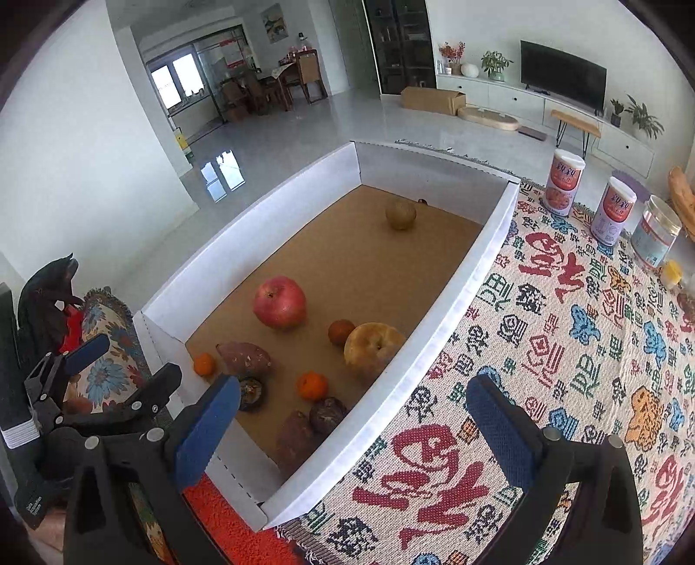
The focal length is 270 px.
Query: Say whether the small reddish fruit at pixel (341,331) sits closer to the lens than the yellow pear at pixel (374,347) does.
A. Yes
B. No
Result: B
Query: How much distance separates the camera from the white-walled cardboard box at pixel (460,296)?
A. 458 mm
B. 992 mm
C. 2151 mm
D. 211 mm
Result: D
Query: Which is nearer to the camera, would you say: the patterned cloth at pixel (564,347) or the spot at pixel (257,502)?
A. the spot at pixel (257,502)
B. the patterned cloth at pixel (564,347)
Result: A
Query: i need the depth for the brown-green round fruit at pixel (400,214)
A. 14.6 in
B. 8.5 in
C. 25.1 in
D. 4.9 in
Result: A
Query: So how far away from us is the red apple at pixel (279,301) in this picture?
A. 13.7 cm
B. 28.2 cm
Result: B
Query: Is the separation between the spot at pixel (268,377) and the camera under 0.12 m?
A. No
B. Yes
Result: A
